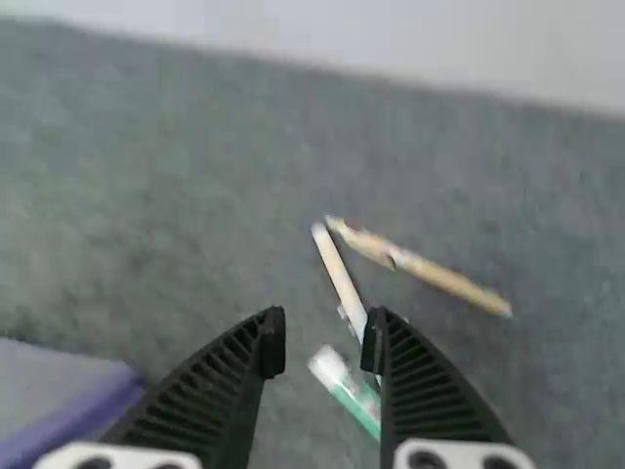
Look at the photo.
From where this photo was taken, how far away is the wooden pencil at pixel 419,265? Reply in plain English. -> The wooden pencil at pixel 419,265 is at a depth of 313 mm.
Let me know the depth of the green-and-white pen at pixel 341,383. Reply in plain English. -> The camera is separated from the green-and-white pen at pixel 341,383 by 273 mm.
Looking at this photo, what's the depth of the cream pen at pixel 337,269? Reply in plain English. -> Along the camera's viewing axis, the cream pen at pixel 337,269 is 298 mm out.
Could you estimate how far pixel 520,215 is from the camera? Reply in plain English. -> Pixel 520,215 sits 338 mm from the camera.
What is the distance between the green-and-white pen at pixel 341,383 and the wooden pencil at pixel 419,265, measured point to point? Reply in plain English. -> The straight-line distance between the green-and-white pen at pixel 341,383 and the wooden pencil at pixel 419,265 is 99 mm.
Measured from the camera, is pixel 337,254 farther than pixel 520,119? -> Nope.
How much more distant than pixel 273,317 is pixel 609,74? Reply in plain English. -> The distance from the camera to pixel 609,74 exceeds that to pixel 273,317 by 260 mm.
